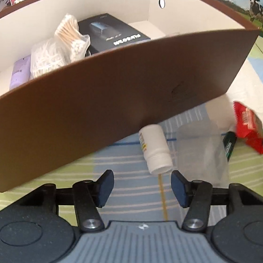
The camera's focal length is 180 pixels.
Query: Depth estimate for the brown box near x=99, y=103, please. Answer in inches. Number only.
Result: 5.0
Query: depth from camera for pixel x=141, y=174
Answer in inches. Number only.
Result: 7.1
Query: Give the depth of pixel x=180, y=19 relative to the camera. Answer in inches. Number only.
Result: 9.7
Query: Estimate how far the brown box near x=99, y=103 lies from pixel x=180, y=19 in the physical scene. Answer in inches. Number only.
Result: 9.2
